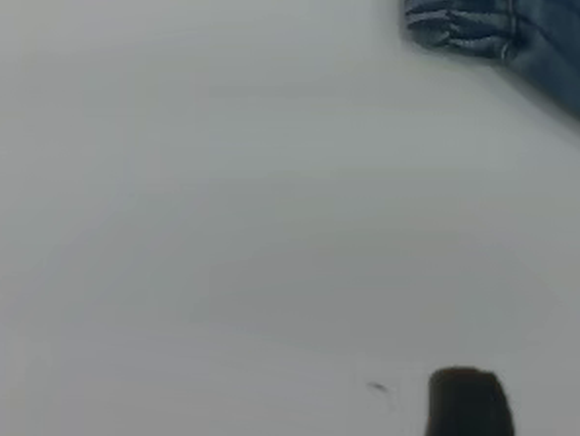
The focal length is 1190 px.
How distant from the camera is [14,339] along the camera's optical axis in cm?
40.5

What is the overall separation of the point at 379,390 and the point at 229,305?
0.194ft

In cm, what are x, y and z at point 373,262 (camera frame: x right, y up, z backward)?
(2.9, -1.6, -41.6)

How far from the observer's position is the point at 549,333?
0.400m

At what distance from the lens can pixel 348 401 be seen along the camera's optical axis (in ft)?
1.280

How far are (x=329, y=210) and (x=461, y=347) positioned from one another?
6.9cm

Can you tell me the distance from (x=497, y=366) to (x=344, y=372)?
0.166ft

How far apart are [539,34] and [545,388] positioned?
13.7 centimetres

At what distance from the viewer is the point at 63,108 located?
1.485 ft

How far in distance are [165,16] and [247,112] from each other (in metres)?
0.057

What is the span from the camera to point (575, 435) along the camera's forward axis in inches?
15.04

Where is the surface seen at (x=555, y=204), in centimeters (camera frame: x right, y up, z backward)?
(9.6, 0.5, -42.6)

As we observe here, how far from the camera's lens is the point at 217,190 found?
1.421 feet

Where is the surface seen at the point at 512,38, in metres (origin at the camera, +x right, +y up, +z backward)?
(0.084, 0.068, -0.444)

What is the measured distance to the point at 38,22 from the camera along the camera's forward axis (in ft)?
1.556

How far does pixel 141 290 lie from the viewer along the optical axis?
413 millimetres

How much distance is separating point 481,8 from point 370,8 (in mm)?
48

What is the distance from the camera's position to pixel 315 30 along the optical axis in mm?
469
